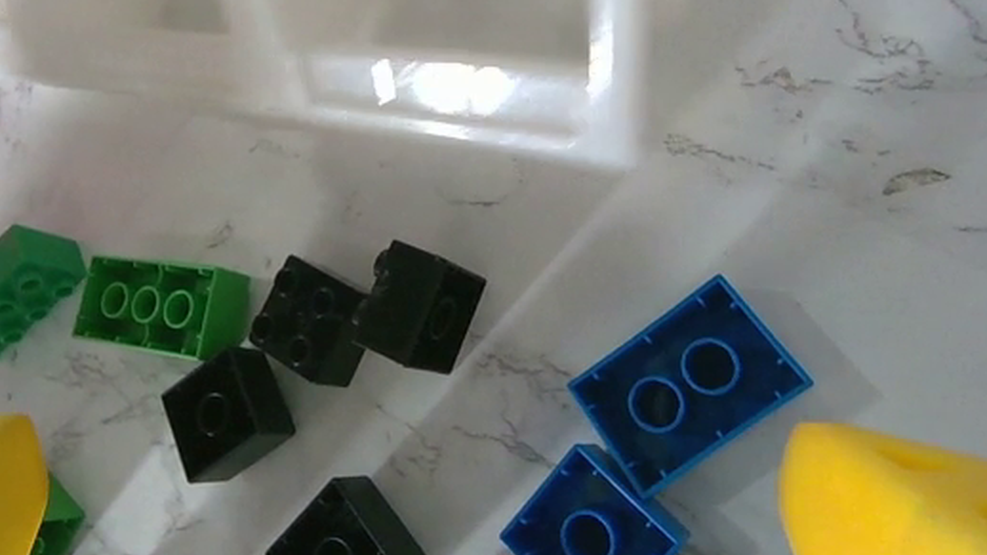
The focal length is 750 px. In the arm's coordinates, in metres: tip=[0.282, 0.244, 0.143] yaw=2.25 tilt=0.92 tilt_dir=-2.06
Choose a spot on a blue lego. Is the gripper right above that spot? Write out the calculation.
Blue lego: at (705, 372)
Going straight down, the gripper lands at: (613, 468)
Error right in the picture ≈ 0.023 m
Error up in the picture ≈ 0.022 m
Picture right, in the arm's axes = (cos(yaw), sin(yaw)) = (cos(2.25), sin(2.25)) = (-0.628, 0.778)
Picture up, in the arm's axes = (-sin(yaw), cos(yaw)) = (-0.778, -0.628)
Move = error right × picture right + error up × picture up = 0.023 × (-0.628, 0.778) + 0.022 × (-0.778, -0.628) = (-0.032, 0.004) m
Goal = tip + move = (0.282, 0.244) + (-0.032, 0.004) = (0.250, 0.248) m
Distance to move = √((-0.032)² + 0.004²) = 0.032 m
Lined up (within 0.02 m)? 0.032 ≥ 0.02, so no
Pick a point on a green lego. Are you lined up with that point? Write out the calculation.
Green lego: at (29, 269)
Going straight down, the gripper lands at: (613, 468)
Error right in the picture ≈ -0.221 m
Error up in the picture ≈ 0.072 m
Picture right, in the arm's axes = (cos(yaw), sin(yaw)) = (cos(2.25), sin(2.25)) = (-0.628, 0.778)
Picture up, in the arm's axes = (-sin(yaw), cos(yaw)) = (-0.778, -0.628)
Move = error right × picture right + error up × picture up = -0.221 × (-0.628, 0.778) + 0.072 × (-0.778, -0.628) = (0.083, -0.217) m
Goal = tip + move = (0.282, 0.244) + (0.083, -0.217) = (0.365, 0.027) m
Distance to move = √(0.083² + (-0.217)²) = 0.232 m
Lined up (within 0.02 m)? 0.232 ≥ 0.02, so no
